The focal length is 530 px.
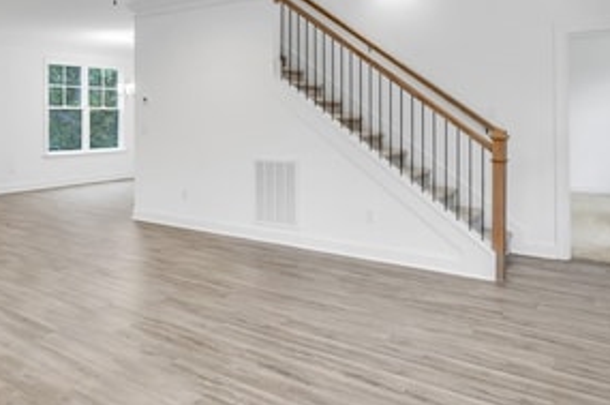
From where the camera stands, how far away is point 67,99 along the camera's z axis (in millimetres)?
9877

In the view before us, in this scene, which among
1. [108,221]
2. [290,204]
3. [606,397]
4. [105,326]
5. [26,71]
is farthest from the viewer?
[26,71]

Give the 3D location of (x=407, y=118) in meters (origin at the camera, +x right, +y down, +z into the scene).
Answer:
(1.11, -0.98, 5.97)

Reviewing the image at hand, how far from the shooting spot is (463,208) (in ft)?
18.3

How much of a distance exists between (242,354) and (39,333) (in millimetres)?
1330

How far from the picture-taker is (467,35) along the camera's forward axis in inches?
217

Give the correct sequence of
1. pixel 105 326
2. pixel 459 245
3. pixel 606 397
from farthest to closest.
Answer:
pixel 459 245 > pixel 105 326 > pixel 606 397

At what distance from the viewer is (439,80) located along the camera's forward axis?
226 inches

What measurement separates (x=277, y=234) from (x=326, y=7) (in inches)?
110

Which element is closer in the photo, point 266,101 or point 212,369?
point 212,369

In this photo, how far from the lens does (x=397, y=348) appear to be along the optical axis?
341 centimetres

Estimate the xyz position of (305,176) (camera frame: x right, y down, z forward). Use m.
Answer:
(-0.03, -0.31, 5.64)

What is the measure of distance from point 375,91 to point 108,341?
4.07 metres

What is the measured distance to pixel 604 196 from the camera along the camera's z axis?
9.60 meters

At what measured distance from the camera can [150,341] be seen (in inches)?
131

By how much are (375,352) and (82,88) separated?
8944 millimetres

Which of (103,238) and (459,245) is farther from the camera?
(103,238)

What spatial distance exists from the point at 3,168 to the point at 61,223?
10.9ft

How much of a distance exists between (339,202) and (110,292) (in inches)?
94.2

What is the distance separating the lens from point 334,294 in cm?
431

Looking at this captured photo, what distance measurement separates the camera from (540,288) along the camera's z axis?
459cm

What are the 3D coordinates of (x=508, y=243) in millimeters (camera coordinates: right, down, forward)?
(1943, 329, 5593)
